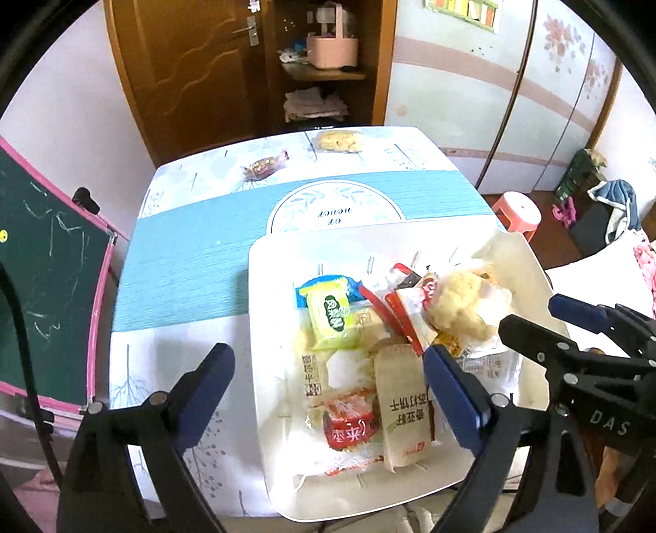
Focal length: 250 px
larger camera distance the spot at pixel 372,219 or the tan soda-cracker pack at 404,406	The spot at pixel 372,219.
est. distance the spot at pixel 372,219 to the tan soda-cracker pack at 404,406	26 centimetres.
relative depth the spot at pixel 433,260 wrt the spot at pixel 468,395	24 centimetres.
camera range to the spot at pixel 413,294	24 centimetres.
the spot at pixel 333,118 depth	106 centimetres.
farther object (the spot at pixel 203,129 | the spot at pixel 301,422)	The spot at pixel 203,129.
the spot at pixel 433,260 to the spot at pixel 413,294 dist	10 centimetres.
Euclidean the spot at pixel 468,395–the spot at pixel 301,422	17 centimetres.
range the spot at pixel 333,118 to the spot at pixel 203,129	83 centimetres.
